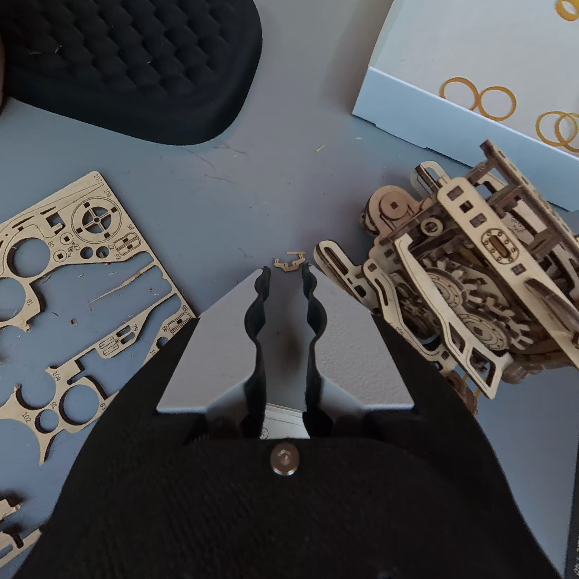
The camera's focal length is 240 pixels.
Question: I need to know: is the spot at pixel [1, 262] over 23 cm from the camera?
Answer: No.

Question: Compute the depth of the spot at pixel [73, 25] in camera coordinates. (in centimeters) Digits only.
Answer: 15.1

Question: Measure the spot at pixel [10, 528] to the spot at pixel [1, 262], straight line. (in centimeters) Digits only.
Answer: 14.7

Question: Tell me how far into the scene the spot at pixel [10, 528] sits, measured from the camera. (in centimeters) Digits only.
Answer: 13.2

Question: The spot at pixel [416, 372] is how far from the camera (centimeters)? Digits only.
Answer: 7.3

